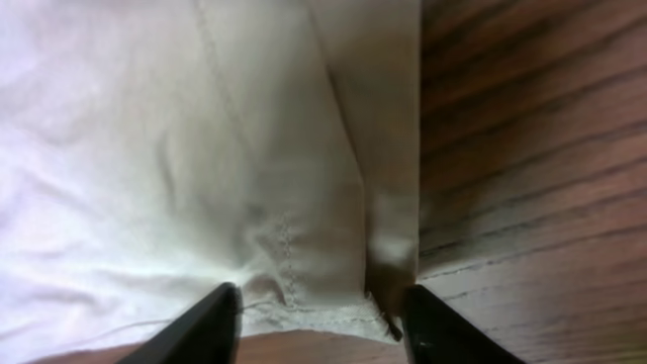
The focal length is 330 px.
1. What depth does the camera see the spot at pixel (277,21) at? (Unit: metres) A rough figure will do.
I'd estimate 0.08 m.
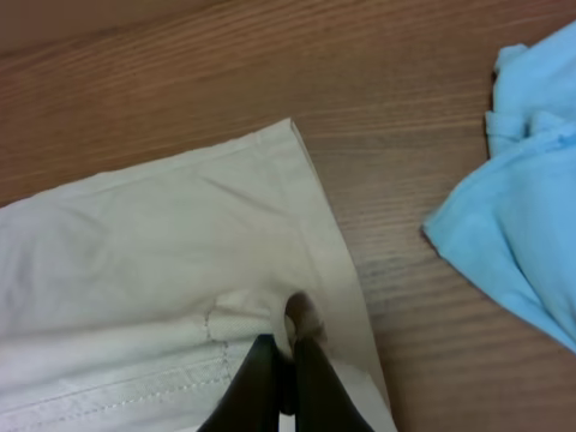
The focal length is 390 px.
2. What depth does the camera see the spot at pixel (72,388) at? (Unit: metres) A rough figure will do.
I'd estimate 0.28 m.
